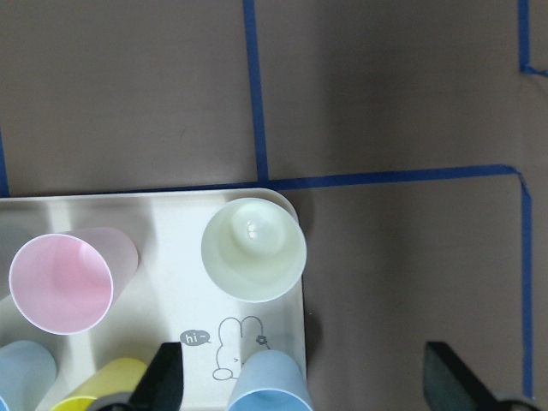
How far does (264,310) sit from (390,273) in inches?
4.85

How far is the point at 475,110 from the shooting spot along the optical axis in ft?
1.162

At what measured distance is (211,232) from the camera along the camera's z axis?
0.345 meters

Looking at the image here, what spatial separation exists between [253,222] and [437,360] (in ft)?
0.804

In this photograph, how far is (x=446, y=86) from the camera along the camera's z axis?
0.352 metres

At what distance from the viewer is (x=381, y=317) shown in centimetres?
37.7

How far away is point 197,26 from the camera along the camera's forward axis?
34.5 cm

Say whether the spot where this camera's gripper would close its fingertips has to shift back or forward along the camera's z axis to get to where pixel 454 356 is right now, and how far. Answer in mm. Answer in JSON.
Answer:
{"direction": "back", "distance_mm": 29}

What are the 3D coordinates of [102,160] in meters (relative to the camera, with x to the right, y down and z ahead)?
(-0.157, -0.042, 0.359)

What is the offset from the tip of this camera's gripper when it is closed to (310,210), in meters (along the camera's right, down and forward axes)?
(0.019, -0.055, 0.205)

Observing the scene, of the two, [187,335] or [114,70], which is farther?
[187,335]

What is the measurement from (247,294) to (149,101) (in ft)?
0.622

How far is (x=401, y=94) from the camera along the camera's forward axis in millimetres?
352

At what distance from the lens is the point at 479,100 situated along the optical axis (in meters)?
0.353

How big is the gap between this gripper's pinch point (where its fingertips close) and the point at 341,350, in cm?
24.1

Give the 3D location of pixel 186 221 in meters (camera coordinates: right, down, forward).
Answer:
(-0.082, 0.013, 0.364)

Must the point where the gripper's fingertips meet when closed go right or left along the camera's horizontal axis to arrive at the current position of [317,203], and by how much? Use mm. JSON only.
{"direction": "right", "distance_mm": 25}

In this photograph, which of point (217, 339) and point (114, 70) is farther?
point (217, 339)

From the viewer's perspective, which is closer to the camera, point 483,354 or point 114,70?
point 114,70

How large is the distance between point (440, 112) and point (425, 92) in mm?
23

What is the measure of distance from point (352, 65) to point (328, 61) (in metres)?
0.021

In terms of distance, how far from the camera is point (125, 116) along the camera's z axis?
35.5cm

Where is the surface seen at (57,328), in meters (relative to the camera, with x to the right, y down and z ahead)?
(-0.162, 0.090, 0.294)

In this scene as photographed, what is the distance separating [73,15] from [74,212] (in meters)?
0.173

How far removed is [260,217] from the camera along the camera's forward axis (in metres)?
0.363
